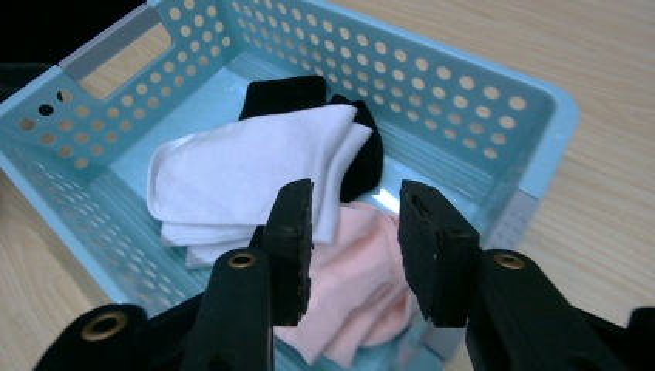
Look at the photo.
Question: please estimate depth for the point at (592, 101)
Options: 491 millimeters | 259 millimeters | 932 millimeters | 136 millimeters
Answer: 259 millimeters

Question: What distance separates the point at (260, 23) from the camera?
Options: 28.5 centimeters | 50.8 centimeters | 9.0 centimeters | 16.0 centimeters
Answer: 28.5 centimeters

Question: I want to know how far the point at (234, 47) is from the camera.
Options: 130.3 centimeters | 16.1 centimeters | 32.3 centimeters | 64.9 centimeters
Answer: 32.3 centimeters

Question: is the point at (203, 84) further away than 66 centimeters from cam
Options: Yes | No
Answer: No

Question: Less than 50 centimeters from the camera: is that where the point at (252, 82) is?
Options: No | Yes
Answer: Yes

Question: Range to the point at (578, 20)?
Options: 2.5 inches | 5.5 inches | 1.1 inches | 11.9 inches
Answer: 11.9 inches

